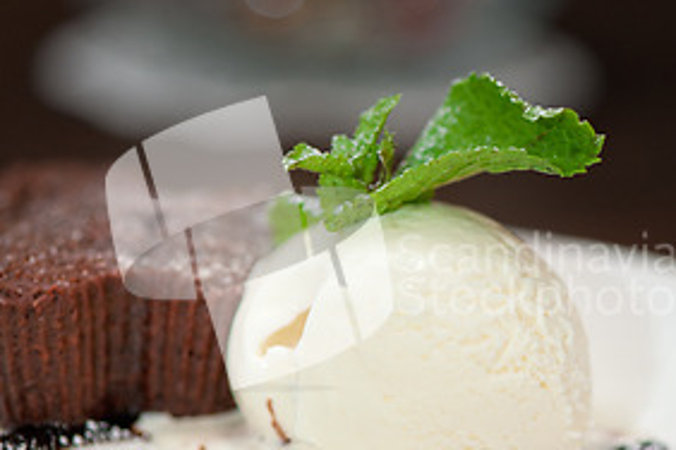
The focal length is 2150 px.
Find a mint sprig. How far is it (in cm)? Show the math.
Position in the image: (444, 149)
Endpoints: (288, 168), (588, 123)
Size in the image = sqrt((588 - 288)**2 + (168 - 123)**2) = 303 px
Real size ~ 4.5 cm
Distance from the camera = focal length * real size / size in the image = 2150 * 4.5 / 303 = 31.9 cm
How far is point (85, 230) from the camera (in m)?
0.33
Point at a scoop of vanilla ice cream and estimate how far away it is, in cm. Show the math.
Position in the image: (415, 357)
Endpoints: (238, 314), (588, 400)
Size in the image = sqrt((588 - 238)**2 + (400 - 314)**2) = 360 px
Real size ~ 5.2 cm
Distance from the camera = focal length * real size / size in the image = 2150 * 5.2 / 360 = 31.1 cm
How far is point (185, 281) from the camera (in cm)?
32.4
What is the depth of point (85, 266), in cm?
32.2
